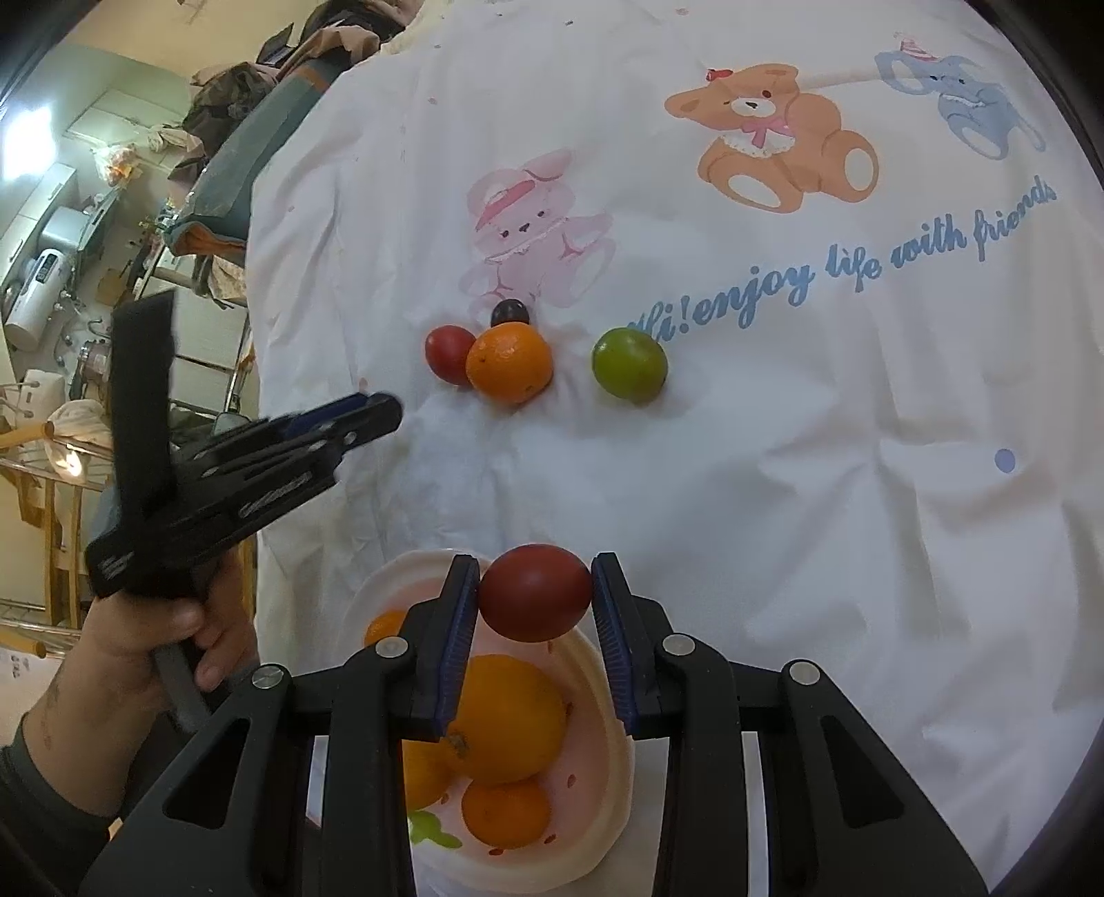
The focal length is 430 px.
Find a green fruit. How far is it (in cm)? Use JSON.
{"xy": [630, 362], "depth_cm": 17.0}
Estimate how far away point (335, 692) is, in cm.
6.6
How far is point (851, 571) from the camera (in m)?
0.118
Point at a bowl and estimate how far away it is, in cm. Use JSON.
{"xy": [588, 786], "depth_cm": 15.1}
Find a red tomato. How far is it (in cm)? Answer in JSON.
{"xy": [446, 343], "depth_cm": 23.6}
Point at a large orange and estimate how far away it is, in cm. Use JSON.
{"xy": [508, 366], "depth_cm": 20.3}
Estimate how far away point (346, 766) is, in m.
0.045
